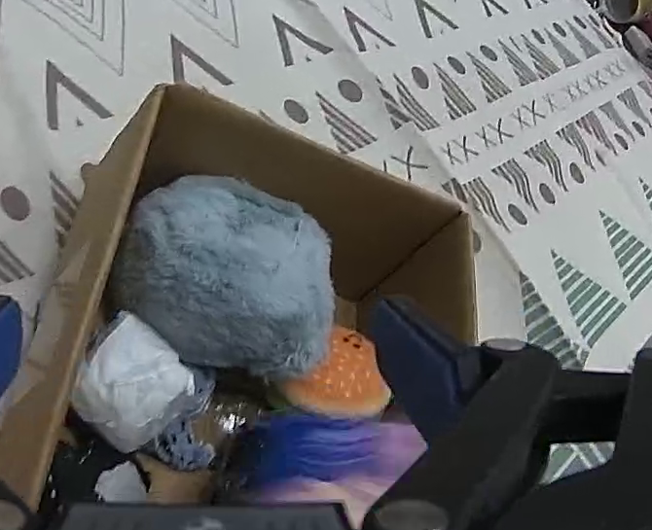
| foreground pick, the point at 62,366 vs the point at 177,183 | The point at 62,366. |
| the point at 223,79 or the point at 291,335 in front | The point at 291,335. |
| measured distance the point at 291,335 to the point at 62,366 | 9.7 centimeters. |
| the point at 554,326 camera range | 42.0 centimeters. |
